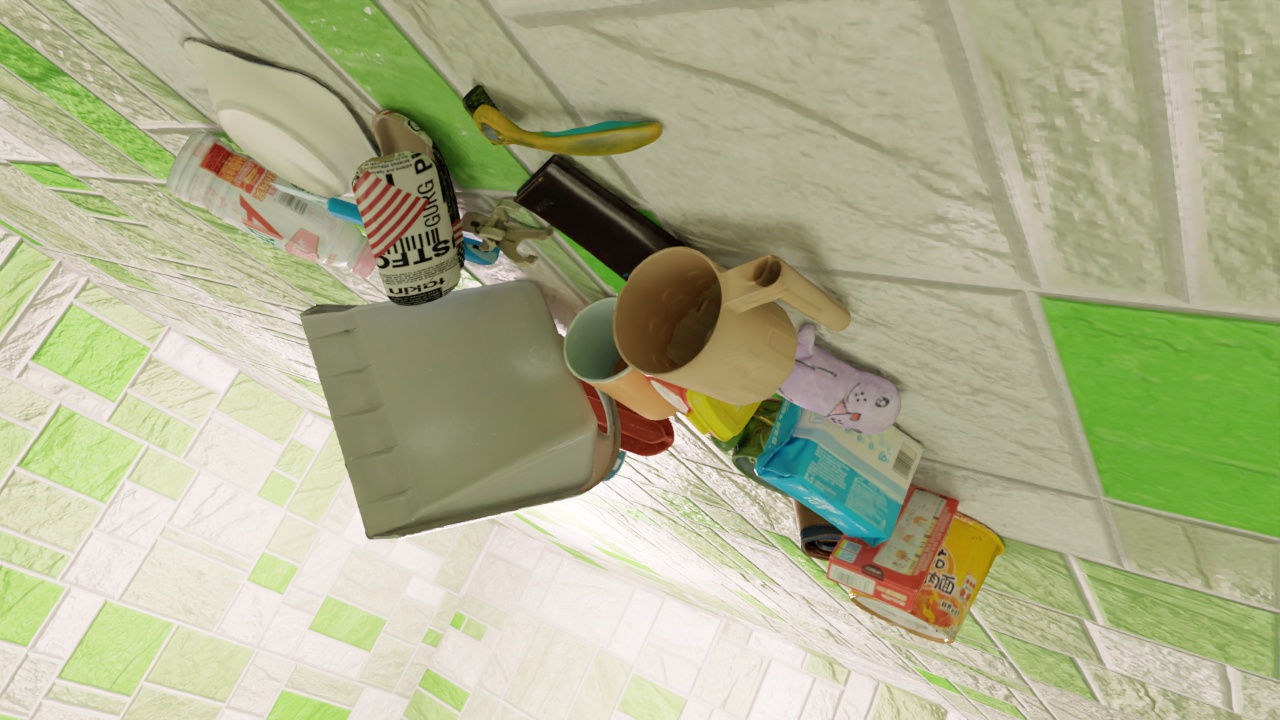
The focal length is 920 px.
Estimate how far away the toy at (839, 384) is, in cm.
68.2
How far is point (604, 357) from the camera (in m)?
0.768
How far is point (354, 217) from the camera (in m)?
0.763
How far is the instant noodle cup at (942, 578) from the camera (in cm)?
92.7
